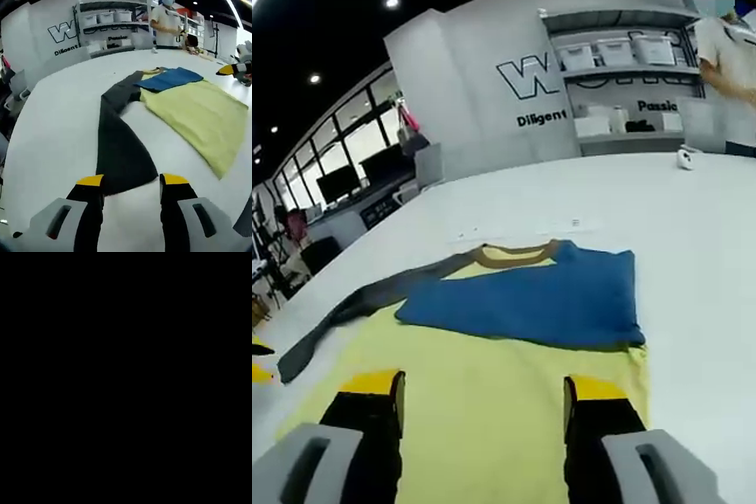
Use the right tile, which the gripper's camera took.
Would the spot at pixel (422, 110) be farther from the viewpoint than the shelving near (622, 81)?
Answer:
yes
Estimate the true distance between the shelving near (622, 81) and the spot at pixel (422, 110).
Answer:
approximately 211.6 centimeters
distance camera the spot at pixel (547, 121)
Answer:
approximately 227.3 centimeters
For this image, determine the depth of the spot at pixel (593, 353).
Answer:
approximately 19.7 centimeters
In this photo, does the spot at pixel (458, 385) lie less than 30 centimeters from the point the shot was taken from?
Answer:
yes
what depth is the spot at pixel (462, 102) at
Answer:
approximately 219.3 centimeters
